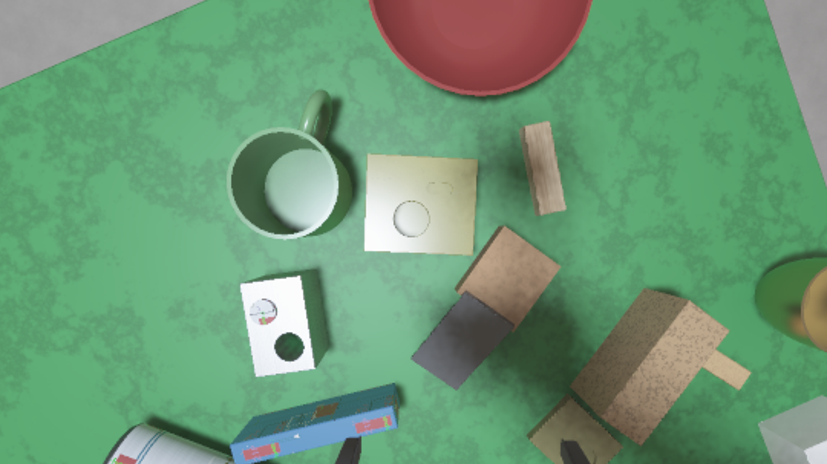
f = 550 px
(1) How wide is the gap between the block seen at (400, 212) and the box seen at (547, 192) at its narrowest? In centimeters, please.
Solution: 4 centimetres
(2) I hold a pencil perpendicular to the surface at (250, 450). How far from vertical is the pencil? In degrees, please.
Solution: 1 deg
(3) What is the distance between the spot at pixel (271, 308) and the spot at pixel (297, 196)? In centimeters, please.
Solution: 11 centimetres
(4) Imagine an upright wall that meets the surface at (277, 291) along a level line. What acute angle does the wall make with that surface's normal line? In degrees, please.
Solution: 1 deg
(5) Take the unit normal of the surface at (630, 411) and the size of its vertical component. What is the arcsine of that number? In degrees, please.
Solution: 90 deg
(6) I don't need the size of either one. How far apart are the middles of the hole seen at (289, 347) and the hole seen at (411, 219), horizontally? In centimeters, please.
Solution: 13 centimetres
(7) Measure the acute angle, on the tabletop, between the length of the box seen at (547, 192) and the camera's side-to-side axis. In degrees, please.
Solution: 78 deg
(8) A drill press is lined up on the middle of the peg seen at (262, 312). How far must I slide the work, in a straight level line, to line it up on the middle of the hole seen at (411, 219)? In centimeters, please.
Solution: 13 centimetres
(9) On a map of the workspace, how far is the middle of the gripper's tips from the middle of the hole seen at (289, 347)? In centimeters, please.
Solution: 11 centimetres
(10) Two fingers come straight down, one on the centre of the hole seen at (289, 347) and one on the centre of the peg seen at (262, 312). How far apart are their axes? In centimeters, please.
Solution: 3 centimetres
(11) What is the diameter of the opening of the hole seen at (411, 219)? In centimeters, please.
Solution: 3 centimetres
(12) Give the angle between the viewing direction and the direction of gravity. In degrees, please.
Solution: 1 deg
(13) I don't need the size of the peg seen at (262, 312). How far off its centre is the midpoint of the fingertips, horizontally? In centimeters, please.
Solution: 12 centimetres
